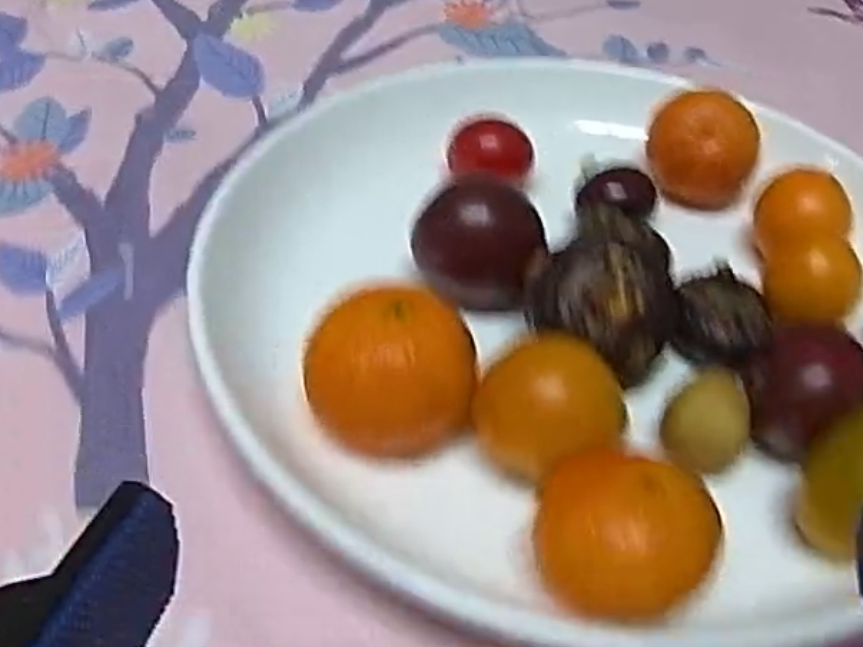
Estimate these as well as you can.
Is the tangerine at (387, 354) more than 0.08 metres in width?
no
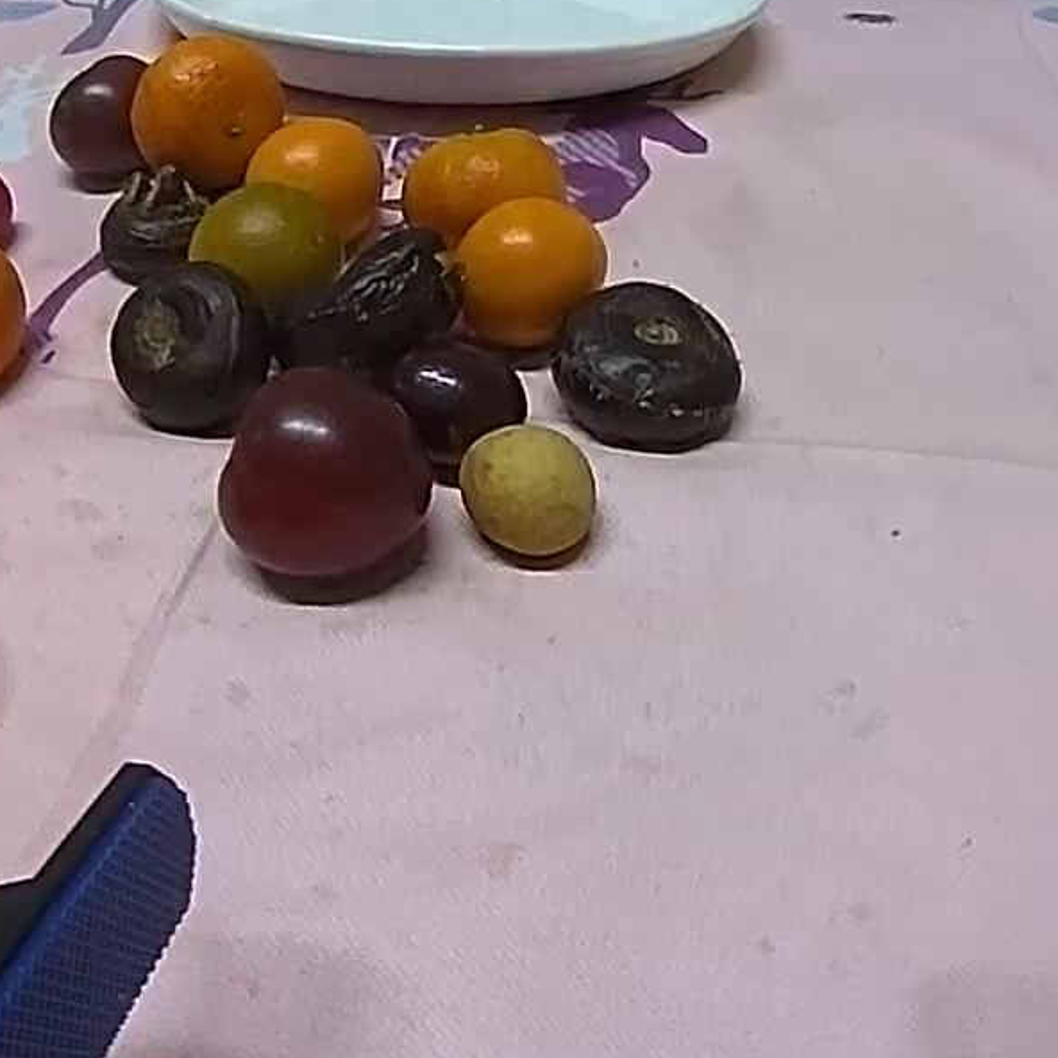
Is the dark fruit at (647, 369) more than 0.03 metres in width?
yes
